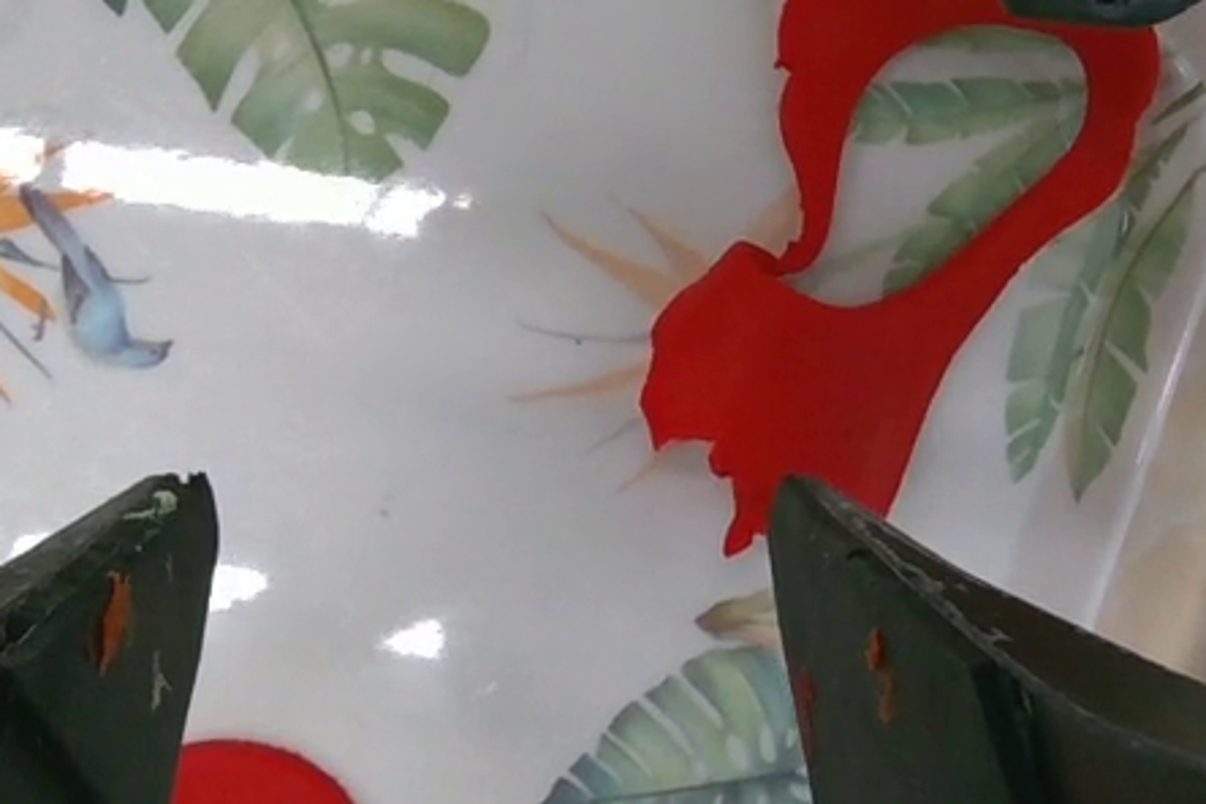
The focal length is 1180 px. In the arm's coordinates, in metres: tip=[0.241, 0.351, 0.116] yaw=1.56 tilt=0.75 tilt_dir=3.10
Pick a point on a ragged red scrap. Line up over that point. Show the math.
Ragged red scrap: at (797, 378)
Going straight down, the gripper lands at: (478, 391)
Error right in the picture ≈ 0.062 m
Error up in the picture ≈ 0.005 m
Picture right, in the arm's axes = (cos(yaw), sin(yaw)) = (cos(1.56), sin(1.56)) = (0.011, 1.000)
Picture up, in the arm's axes = (-sin(yaw), cos(yaw)) = (-1.000, 0.011)
Move = error right · picture right + error up · picture up = 0.062 · (0.011, 1.000) + 0.005 · (-1.000, 0.011) = (-0.004, 0.062) m
Goal = tip + move = (0.241, 0.351) + (-0.004, 0.062) = (0.237, 0.413) m
Length of the move = √((-0.004)² + 0.062²) = 0.062 m
Lined up before the move (within 0.02 m)? 0.062 ≥ 0.02, so no
